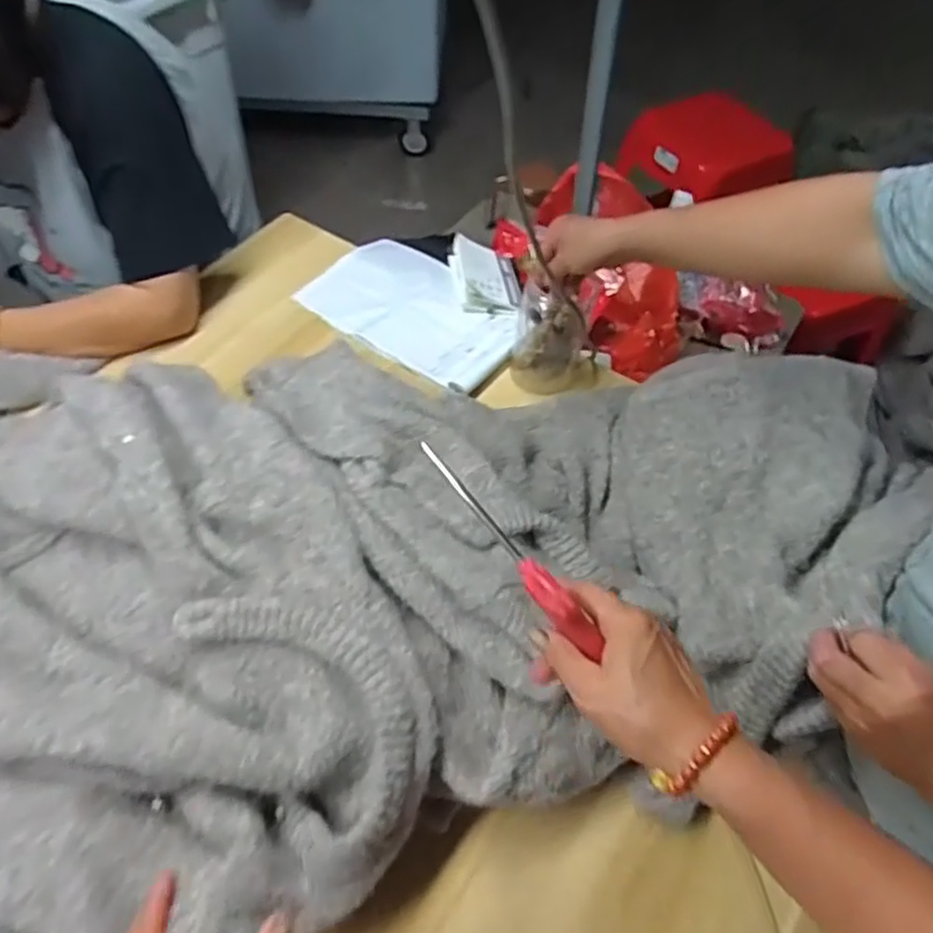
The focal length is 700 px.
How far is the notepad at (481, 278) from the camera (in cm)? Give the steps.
Edges: (468, 238), (468, 311)
Real span ≈ 10.5 cm
Span in pixels = 311 - 238 = 73 px
Distance = focal length × real span / span in pixels = 700 × 10.5 / 73 = 100.7 cm
